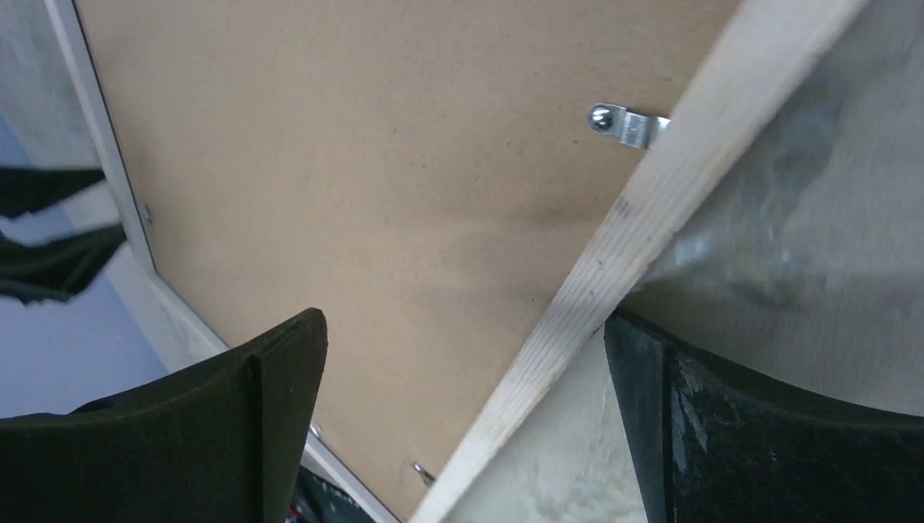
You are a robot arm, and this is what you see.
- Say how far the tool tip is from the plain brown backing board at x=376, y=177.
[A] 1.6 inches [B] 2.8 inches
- B
